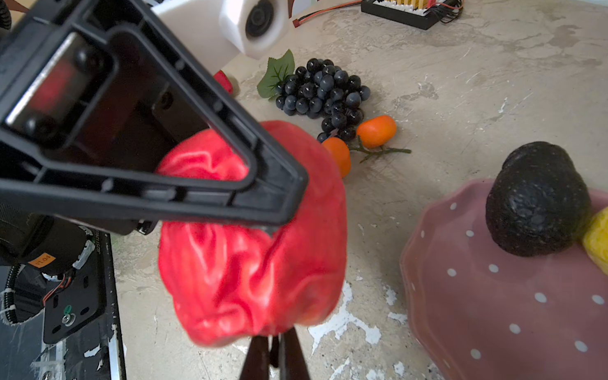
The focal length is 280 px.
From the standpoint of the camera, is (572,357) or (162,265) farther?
(572,357)

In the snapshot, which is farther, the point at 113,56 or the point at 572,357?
the point at 572,357

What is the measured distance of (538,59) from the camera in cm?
38.0

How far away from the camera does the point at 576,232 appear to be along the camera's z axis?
0.704ft

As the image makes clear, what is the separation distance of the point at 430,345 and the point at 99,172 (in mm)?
236

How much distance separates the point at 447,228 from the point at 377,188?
0.249 feet

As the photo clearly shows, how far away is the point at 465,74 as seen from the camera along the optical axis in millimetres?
389

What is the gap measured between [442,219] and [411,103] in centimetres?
17.0

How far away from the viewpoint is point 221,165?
0.08 m

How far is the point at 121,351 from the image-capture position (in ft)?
0.89

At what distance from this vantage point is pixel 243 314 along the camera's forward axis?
71mm

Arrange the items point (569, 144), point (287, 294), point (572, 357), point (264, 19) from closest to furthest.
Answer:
point (287, 294) < point (264, 19) < point (572, 357) < point (569, 144)

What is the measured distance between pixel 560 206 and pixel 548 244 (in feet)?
0.08

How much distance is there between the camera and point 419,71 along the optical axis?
1.343 feet

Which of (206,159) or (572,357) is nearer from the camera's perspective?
(206,159)

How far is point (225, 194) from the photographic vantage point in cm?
7.1

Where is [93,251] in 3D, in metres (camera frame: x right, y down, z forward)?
(-0.275, 0.075, 0.330)

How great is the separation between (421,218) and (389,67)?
0.25 m

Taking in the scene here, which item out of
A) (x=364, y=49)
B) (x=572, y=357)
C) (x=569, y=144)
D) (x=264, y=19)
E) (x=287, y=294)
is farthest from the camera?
(x=364, y=49)

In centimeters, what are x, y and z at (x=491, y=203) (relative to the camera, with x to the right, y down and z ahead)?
(14.5, 1.0, 24.0)

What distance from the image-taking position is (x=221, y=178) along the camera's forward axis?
0.259 feet

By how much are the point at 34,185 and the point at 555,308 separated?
0.31m

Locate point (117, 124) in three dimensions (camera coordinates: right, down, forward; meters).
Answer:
(-0.059, -0.019, 0.080)
